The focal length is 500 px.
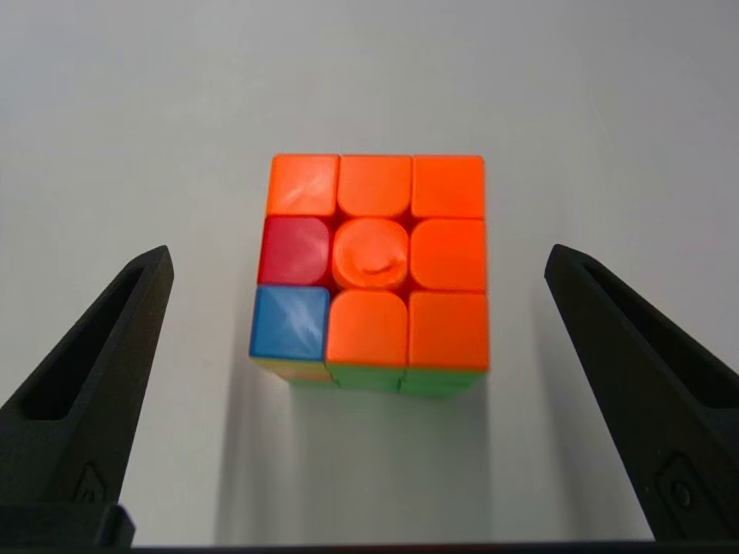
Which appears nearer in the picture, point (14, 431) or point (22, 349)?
point (14, 431)

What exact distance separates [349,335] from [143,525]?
10.3 cm

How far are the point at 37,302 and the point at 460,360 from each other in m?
0.162

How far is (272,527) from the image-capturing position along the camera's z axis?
0.152 metres

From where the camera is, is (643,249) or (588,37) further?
(588,37)

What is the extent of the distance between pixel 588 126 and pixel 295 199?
0.123 metres

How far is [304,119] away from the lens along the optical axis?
0.199 meters

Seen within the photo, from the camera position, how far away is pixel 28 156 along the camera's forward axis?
201mm

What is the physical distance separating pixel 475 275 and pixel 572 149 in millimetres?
95

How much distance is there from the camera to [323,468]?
0.157m

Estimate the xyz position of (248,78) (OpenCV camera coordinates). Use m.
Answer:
(-0.051, -0.084, 0.206)

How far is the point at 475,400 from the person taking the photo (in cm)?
16.2

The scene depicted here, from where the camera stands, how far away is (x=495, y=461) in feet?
0.512

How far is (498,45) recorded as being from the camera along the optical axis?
0.669 ft

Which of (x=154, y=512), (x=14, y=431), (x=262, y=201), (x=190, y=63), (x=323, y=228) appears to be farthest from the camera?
(x=190, y=63)

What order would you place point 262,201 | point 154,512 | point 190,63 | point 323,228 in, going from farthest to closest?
1. point 190,63
2. point 262,201
3. point 154,512
4. point 323,228

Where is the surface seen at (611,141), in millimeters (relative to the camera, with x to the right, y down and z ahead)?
(87, -49, 188)

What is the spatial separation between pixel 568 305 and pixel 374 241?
48 millimetres

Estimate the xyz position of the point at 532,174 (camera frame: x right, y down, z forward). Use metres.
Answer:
(0.058, -0.037, 0.186)

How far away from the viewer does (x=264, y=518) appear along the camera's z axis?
153 millimetres

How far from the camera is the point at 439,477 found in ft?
0.509

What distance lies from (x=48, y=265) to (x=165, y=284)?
4.11 inches

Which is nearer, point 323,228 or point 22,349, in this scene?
point 323,228
